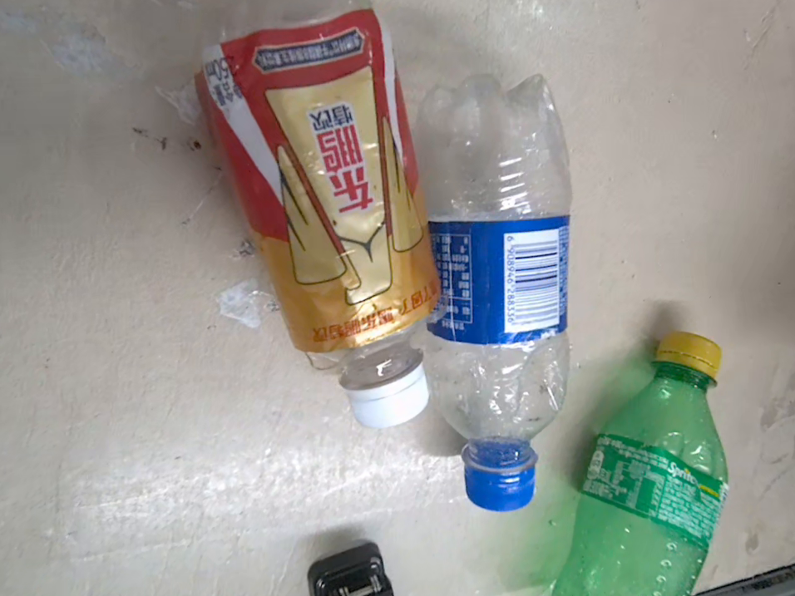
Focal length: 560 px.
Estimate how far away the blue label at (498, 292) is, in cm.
18.4
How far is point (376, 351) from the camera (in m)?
0.202
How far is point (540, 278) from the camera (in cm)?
20.0
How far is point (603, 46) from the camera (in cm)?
26.4
